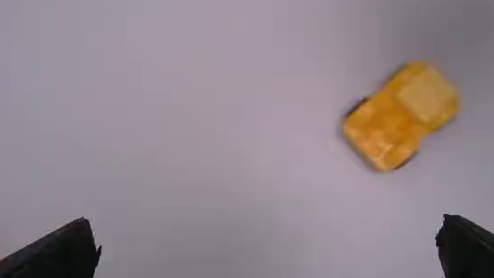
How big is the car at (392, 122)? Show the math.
Real span ≈ 9.3 cm
Endpoints: (360, 154), (442, 75)
Span in the image = √((442 − 360)² + (154 − 75)²) = 114 px
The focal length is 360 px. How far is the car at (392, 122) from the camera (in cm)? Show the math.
Depth = focal length × real span / span in the image = 360 × 9.3 / 114 = 29.4 cm
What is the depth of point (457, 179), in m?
0.30
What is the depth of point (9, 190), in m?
0.29
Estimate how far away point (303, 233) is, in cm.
29.1
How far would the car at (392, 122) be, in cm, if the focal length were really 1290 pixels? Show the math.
Depth = focal length × real span / span in the image = 1290 × 9.3 / 114 = 105.2 cm
